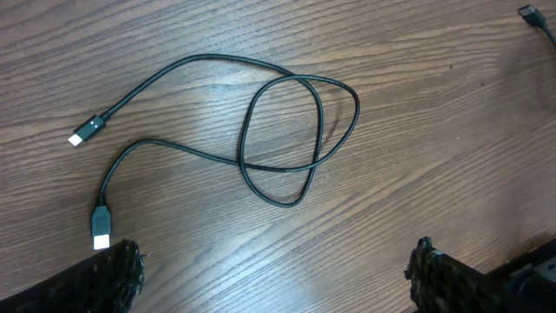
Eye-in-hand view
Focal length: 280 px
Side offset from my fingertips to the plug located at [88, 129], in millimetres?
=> left by 163 millimetres
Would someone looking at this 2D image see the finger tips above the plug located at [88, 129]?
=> no
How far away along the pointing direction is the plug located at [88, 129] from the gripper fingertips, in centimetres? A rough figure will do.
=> 15 centimetres
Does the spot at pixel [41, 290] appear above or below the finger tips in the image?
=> below
